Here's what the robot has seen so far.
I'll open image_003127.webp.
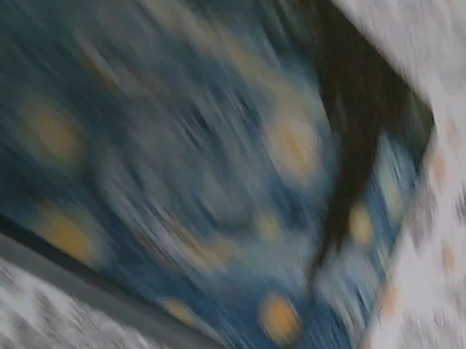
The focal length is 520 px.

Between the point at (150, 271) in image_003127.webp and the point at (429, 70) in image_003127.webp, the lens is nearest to the point at (150, 271) in image_003127.webp.
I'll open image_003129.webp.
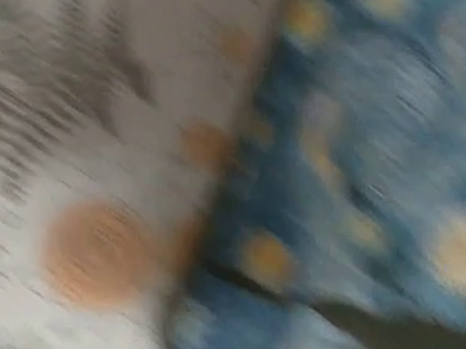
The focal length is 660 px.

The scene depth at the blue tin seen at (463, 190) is 0.19 meters.
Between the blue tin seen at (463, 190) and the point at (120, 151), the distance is 0.12 meters.
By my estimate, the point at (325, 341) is 0.17 meters from the camera.
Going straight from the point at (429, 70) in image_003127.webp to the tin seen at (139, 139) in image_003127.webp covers 0.26 meters.
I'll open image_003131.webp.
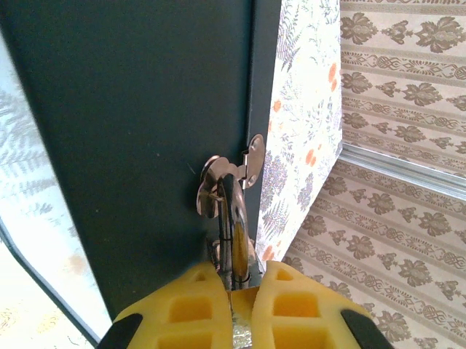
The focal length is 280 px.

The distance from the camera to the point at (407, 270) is 0.70 meters.
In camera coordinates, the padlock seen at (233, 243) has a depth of 0.08 meters.
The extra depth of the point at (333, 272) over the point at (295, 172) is 0.15 meters.
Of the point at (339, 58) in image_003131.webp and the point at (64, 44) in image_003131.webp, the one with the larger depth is the point at (339, 58) in image_003131.webp.
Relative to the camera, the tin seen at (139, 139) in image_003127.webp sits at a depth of 0.14 meters.
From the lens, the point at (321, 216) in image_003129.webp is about 0.18 meters away.
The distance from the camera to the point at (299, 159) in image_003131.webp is 0.59 meters.
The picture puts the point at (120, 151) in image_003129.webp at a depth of 0.25 meters.
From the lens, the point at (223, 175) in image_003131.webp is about 0.09 meters away.
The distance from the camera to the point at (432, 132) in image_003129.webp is 0.19 meters.
